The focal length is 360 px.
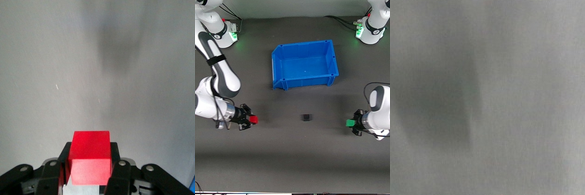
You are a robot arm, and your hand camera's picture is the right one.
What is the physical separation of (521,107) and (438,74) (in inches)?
1.92

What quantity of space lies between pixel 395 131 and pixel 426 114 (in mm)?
22

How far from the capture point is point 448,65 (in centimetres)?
19.4

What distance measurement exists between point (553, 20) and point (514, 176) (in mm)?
93

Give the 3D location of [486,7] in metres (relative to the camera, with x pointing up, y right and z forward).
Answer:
(0.045, -0.001, 0.183)

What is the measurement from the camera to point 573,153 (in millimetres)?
207

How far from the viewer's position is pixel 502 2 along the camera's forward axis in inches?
7.16

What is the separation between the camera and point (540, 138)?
0.674 feet

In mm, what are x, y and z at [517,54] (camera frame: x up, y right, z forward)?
(22, 16, 190)

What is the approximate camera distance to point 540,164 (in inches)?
8.31

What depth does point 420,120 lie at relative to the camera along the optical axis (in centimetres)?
20.6

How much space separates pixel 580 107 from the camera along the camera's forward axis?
0.198 meters

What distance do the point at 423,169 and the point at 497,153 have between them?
0.047m

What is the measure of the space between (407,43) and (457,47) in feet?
0.089

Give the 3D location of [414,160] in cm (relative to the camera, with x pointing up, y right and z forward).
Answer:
(-3.9, -4.4, 21.6)

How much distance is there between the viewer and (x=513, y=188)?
0.715ft

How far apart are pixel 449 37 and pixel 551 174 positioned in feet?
0.325

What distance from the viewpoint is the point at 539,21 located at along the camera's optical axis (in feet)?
0.603
